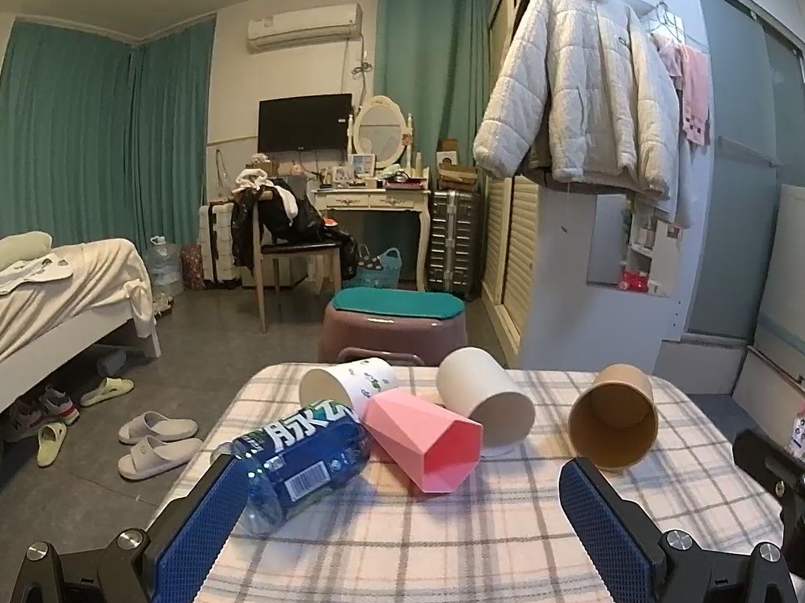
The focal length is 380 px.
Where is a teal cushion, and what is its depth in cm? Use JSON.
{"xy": [360, 300], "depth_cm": 88.9}
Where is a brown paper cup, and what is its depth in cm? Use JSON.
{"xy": [614, 420], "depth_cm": 36.1}
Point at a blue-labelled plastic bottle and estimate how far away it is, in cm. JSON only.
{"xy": [309, 453], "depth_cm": 25.2}
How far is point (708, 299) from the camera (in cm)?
125.1
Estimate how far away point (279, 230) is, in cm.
174.1
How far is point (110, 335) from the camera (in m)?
1.506
